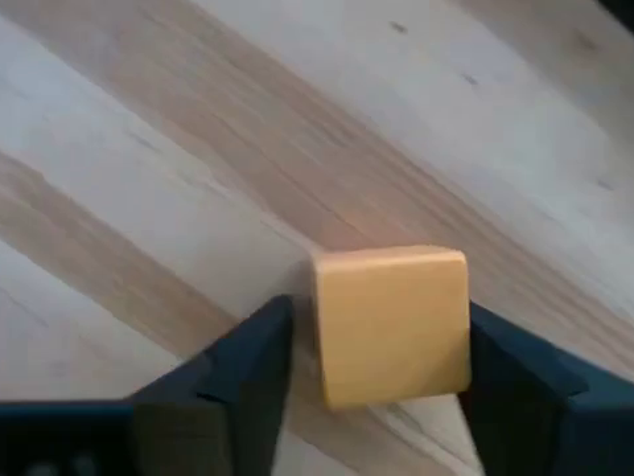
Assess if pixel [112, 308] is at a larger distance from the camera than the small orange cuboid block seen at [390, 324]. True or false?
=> true
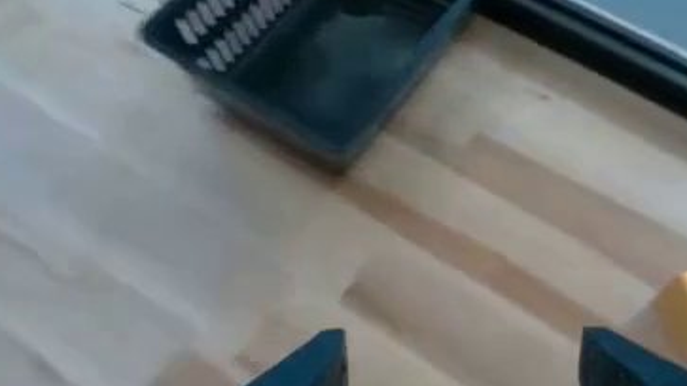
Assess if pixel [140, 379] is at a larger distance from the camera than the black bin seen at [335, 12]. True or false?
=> false
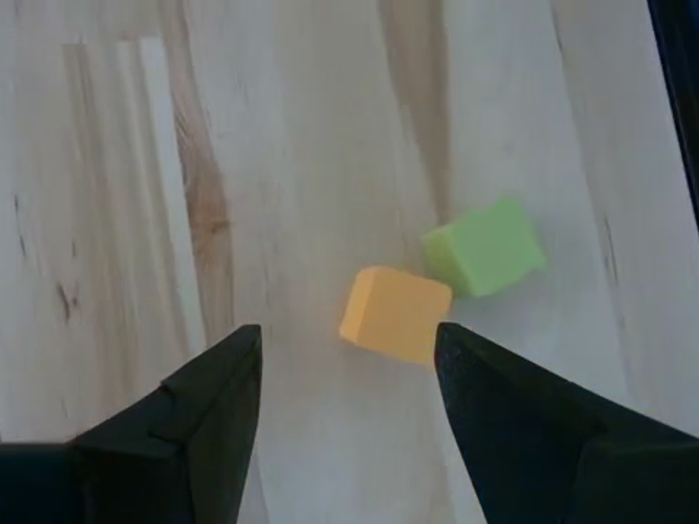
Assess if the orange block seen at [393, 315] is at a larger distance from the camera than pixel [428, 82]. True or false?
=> false
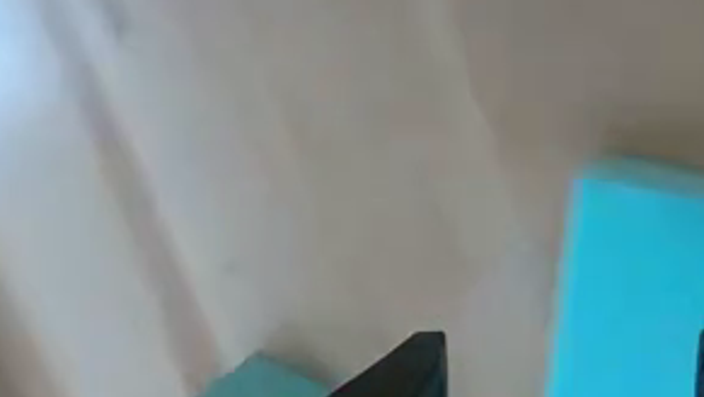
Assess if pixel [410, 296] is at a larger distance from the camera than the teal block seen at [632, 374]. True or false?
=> true
